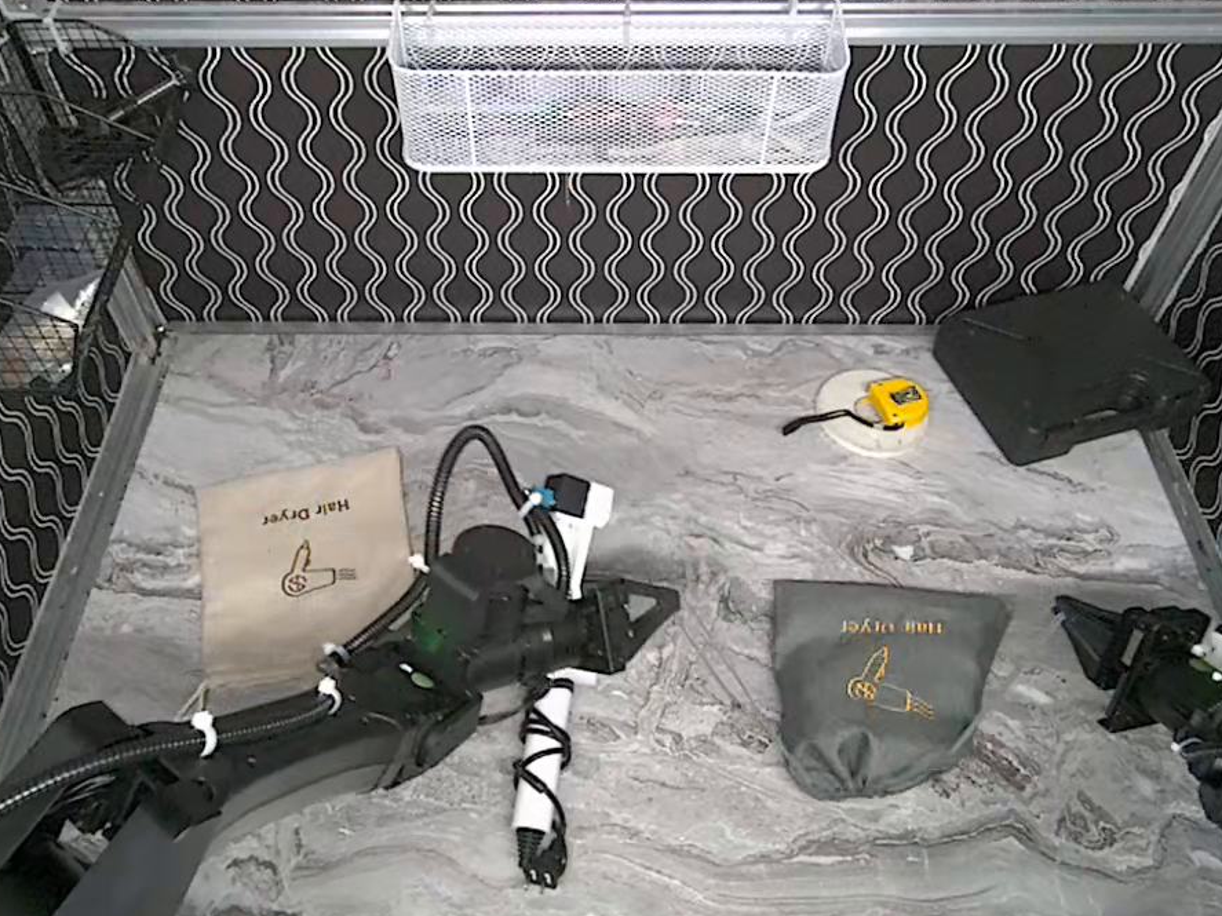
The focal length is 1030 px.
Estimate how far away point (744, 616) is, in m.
0.991
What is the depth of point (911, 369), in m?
1.193
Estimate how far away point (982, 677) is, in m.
0.898
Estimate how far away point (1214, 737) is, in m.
0.663
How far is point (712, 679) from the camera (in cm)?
96.0
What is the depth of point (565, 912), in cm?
82.4
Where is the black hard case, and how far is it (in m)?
(1102, 358), 1.143 m
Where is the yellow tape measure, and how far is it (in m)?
(901, 402), 1.128 m
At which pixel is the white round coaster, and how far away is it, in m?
(846, 390), 1.168 m
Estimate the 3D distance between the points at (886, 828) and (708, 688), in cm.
19.2
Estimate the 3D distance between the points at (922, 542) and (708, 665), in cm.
26.5
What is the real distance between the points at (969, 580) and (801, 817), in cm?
30.3
